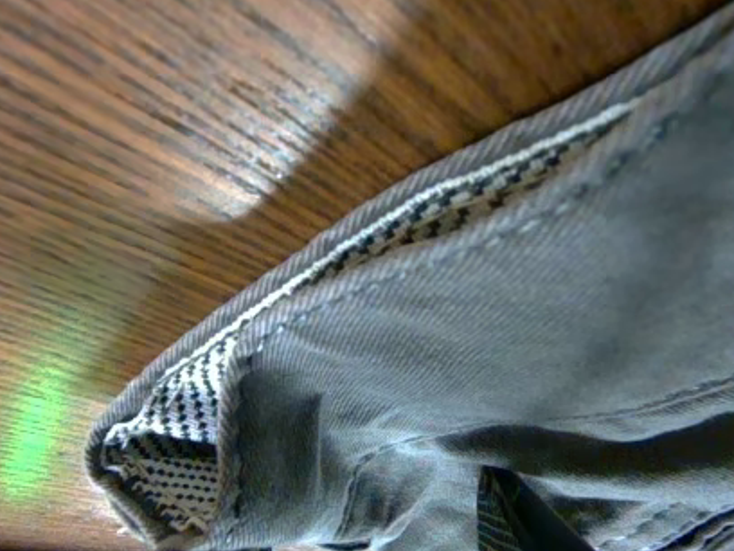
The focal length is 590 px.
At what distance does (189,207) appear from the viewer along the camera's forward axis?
2.02 inches

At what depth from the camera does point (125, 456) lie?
0.078m

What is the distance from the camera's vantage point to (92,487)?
0.330 feet

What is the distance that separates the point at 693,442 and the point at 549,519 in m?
0.023

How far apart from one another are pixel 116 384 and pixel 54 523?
5.9 centimetres

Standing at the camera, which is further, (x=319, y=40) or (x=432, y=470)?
(x=432, y=470)

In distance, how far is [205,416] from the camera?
0.236 feet

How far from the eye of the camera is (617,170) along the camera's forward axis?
0.148 feet

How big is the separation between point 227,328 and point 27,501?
7.0cm

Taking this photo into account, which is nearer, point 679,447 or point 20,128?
point 20,128

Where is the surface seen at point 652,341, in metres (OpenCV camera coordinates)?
(0.030, 0.007, 0.061)

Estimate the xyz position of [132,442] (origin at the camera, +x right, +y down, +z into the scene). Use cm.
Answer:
(-3.1, 2.2, 7.6)

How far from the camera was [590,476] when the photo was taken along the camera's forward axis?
0.261ft

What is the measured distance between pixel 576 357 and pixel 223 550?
0.153 ft

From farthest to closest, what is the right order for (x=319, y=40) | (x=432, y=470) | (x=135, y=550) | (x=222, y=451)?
(x=135, y=550), (x=432, y=470), (x=222, y=451), (x=319, y=40)

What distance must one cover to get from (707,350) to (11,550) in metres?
0.138

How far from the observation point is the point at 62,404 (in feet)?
0.251

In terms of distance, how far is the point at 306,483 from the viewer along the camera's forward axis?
0.079 metres

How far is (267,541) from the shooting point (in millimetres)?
77

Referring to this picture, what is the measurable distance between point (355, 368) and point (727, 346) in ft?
0.131

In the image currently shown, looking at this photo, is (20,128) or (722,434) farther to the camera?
(722,434)

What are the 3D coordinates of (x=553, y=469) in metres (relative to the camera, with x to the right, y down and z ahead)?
(0.026, 0.027, 0.081)

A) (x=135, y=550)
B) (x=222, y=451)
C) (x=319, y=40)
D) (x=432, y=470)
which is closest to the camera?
(x=319, y=40)
